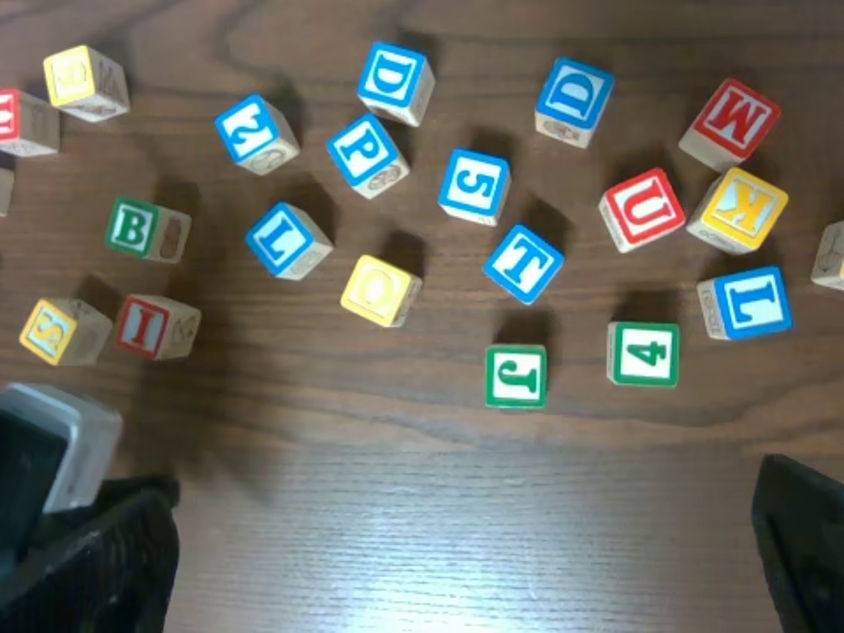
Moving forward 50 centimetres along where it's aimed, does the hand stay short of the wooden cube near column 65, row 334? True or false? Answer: False
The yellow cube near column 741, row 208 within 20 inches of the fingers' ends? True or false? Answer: True
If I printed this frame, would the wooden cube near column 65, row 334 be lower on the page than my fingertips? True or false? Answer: False
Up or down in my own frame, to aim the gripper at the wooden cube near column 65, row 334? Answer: Down
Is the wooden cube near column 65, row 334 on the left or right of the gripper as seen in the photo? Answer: Left
